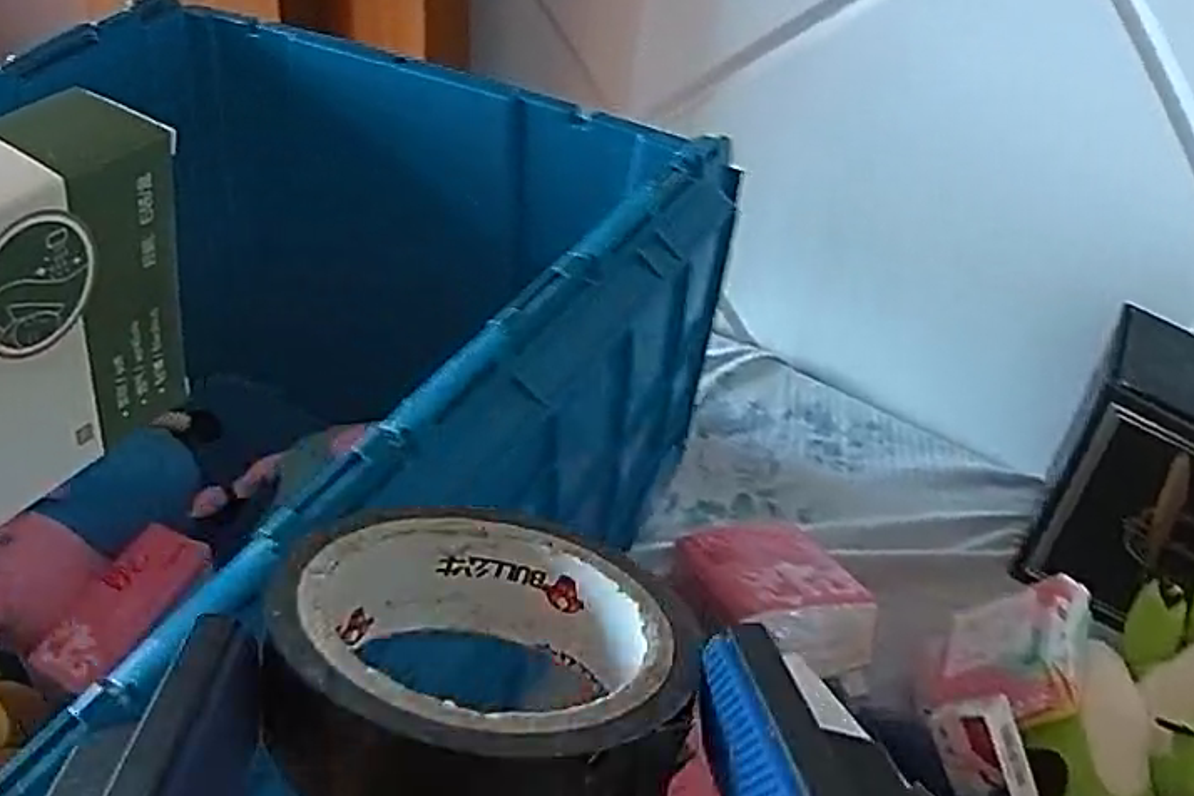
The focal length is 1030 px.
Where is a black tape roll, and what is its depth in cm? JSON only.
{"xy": [402, 768], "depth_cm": 10.3}
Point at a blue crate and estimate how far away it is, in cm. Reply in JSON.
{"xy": [485, 270], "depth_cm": 59.9}
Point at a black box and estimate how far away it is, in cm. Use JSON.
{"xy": [1173, 398], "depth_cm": 52.9}
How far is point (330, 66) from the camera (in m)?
0.591
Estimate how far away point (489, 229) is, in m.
0.583
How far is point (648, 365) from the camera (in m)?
0.444
